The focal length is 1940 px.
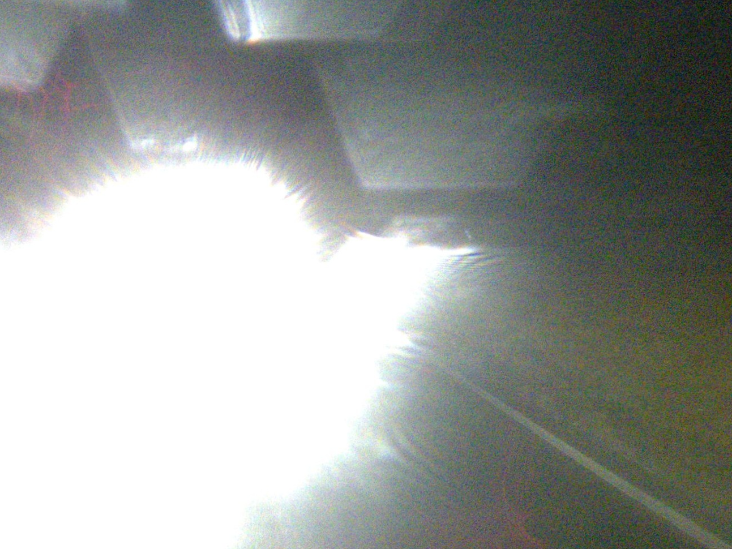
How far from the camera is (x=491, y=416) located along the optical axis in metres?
18.5

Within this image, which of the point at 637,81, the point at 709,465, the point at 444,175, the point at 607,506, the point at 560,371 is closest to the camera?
the point at 607,506

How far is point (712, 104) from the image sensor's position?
1293 inches

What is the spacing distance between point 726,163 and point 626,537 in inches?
994

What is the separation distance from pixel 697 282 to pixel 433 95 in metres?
41.6

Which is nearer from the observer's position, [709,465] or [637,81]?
[709,465]

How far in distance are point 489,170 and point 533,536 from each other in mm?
55977

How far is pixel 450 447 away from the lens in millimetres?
15539

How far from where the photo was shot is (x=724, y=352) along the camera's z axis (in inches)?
822

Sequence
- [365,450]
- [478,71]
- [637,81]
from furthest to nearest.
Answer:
[478,71], [637,81], [365,450]

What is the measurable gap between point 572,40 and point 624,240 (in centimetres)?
606

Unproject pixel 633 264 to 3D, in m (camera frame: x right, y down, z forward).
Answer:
(4.30, -0.17, 31.19)

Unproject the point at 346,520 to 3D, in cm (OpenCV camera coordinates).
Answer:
(-11, 142, 1124)

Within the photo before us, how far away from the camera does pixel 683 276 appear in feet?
94.6

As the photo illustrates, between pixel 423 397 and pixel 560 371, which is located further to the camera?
pixel 560 371

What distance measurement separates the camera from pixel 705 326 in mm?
23367

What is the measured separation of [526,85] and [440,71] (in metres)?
14.6

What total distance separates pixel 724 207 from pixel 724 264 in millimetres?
4462

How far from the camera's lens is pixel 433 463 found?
1429cm

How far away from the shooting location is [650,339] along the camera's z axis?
2472 centimetres

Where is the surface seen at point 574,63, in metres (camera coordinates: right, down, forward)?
(3.91, -3.94, 36.40)

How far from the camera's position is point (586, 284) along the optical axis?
36782 mm
